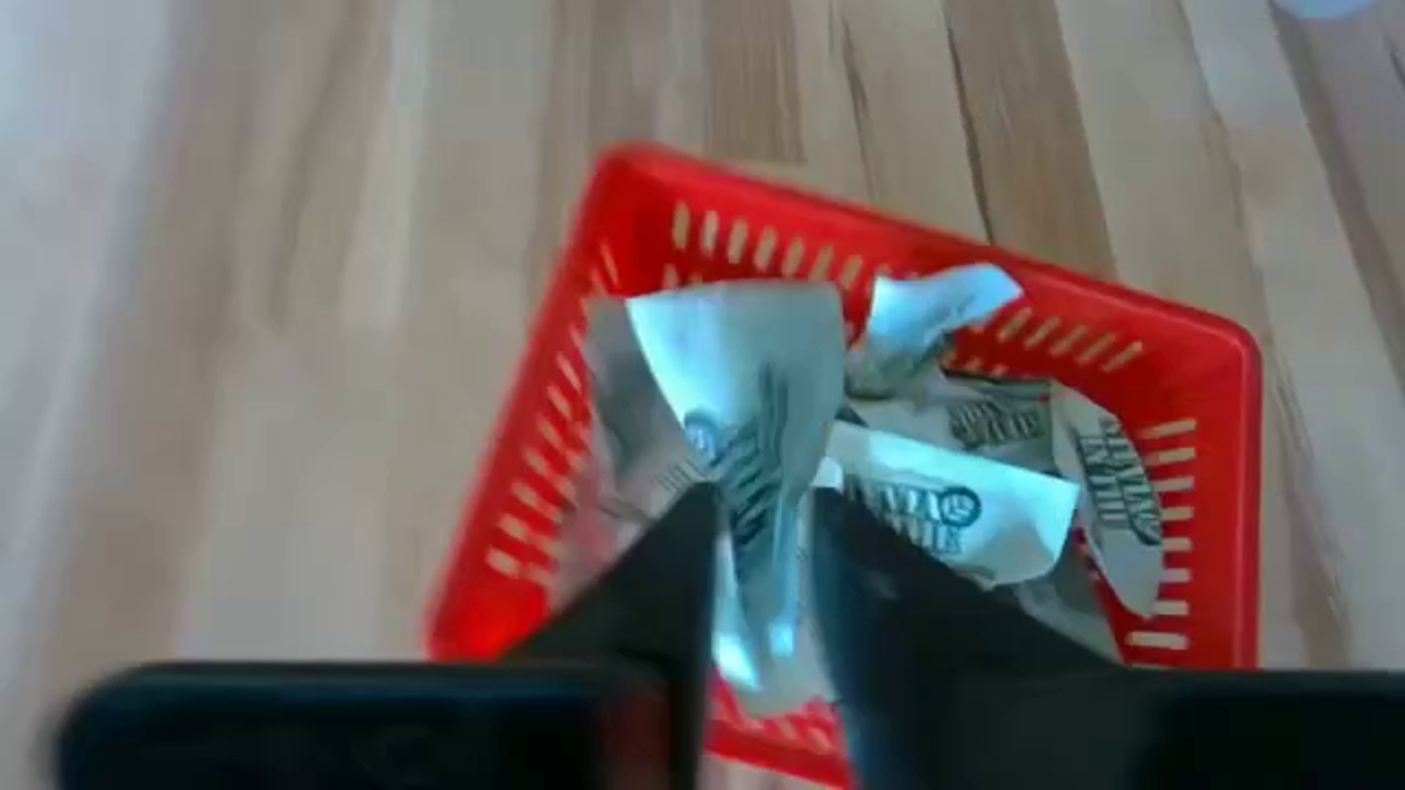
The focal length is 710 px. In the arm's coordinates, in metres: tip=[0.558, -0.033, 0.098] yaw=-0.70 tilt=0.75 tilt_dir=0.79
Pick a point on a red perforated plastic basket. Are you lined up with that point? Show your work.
Red perforated plastic basket: pixel (686, 222)
Spot straight below the gripper: (724, 598)
Offset right in the image: about -0.012 m
Offset up in the image: about 0.080 m
Image right, in the arm's axes = (cos(yaw), sin(yaw)) = (cos(-0.70), sin(-0.70)) = (0.765, -0.644)
Image up, in the arm's axes = (-sin(yaw), cos(yaw)) = (0.644, 0.765)
Move = offset right * image right + offset up * image up = -0.012 * (0.765, -0.644) + 0.080 * (0.644, 0.765) = (0.042, 0.069) m
Target = tip + move = (0.558, -0.033) + (0.042, 0.069) = (0.600, 0.036) m
Distance to move = sqrt(0.042^2 + 0.069^2) = 0.081 m
Lined up (within 0.02 m)? 0.081 >= 0.02, so no
